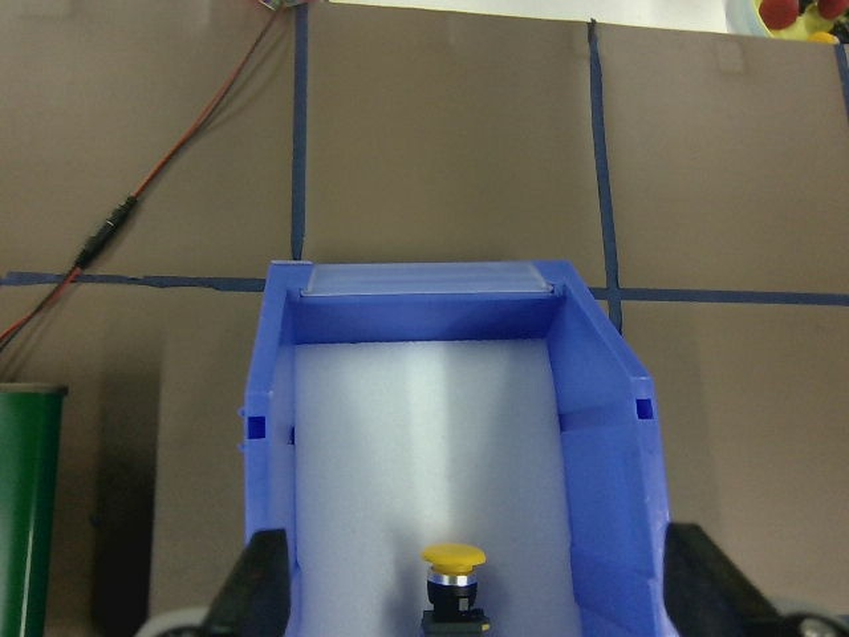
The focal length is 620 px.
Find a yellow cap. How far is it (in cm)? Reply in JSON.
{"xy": [449, 558], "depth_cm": 35.5}
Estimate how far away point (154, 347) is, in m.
0.42
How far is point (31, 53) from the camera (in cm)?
45.7
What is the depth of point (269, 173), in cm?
45.8
